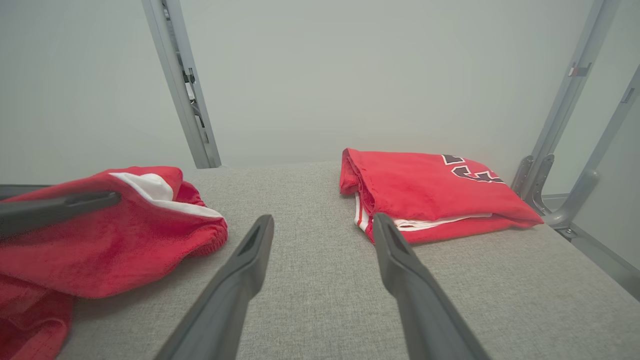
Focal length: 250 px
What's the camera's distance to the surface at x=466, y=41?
The depth is 60.5 cm.

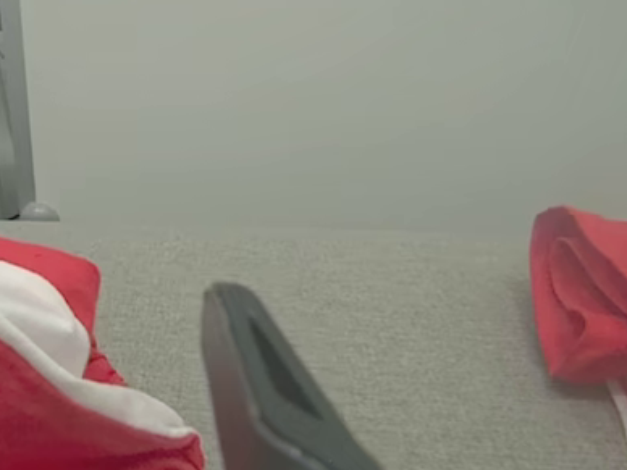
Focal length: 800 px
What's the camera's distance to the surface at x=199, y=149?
The depth is 71.2 cm.

